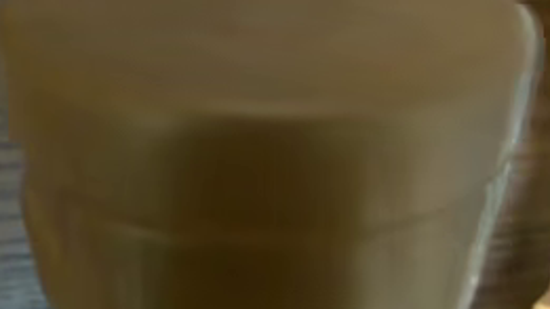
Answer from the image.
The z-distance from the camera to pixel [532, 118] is 18 centimetres.
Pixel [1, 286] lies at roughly 16 centimetres from the camera.
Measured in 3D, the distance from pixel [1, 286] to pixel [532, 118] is 14 centimetres.
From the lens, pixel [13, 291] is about 16 centimetres away.
